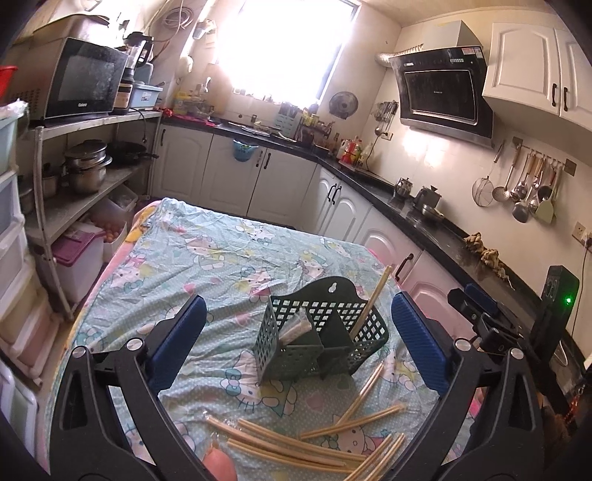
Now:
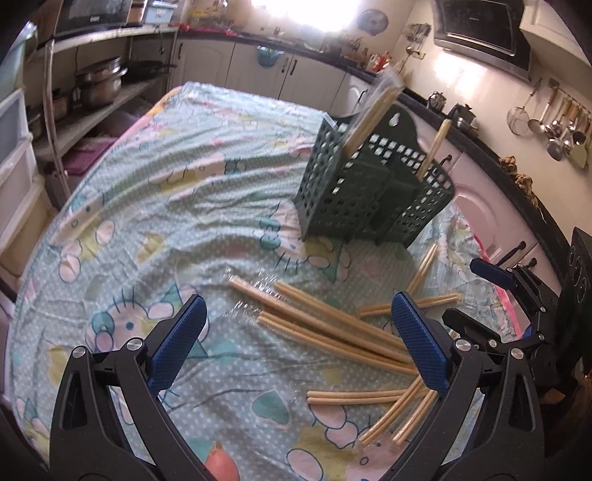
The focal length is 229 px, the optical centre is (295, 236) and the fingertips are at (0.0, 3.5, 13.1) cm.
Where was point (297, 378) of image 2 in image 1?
[255, 477]
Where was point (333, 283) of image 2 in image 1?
[281, 417]
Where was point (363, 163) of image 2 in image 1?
[296, 346]
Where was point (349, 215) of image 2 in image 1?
[293, 369]
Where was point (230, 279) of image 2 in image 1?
[206, 418]
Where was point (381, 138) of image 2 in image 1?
[321, 303]
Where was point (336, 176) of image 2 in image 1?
[277, 355]
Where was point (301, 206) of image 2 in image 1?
[257, 358]
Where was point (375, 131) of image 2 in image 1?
[315, 300]
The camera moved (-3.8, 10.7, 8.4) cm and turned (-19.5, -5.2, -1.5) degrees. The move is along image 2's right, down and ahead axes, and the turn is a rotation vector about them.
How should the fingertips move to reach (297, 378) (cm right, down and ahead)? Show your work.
Same point in image 1: (255, 477)
Lens distortion: too large to triangulate
Depth ≈ 15.5 cm
Right of the camera ≈ 0.2 cm
Down from the camera ≈ 11.2 cm
From the fingertips = (right, down, depth) − fingertips = (0.2, 11.2, 15.5) − (0.0, 3.5, 13.1) = (0.2, 7.7, 2.4) cm
Between the fingers? no
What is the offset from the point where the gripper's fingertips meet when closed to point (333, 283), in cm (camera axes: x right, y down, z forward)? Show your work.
Same point in image 1: (281, 417)
Lens distortion: too large to triangulate
Depth ≈ 22.7 cm
Right of the camera ≈ 3.9 cm
Down from the camera ≈ 4.9 cm
From the fingertips = (right, down, depth) − fingertips = (3.9, 4.9, 22.7) − (0.0, 3.5, 13.1) = (3.9, 1.4, 9.6) cm
Between the fingers? no
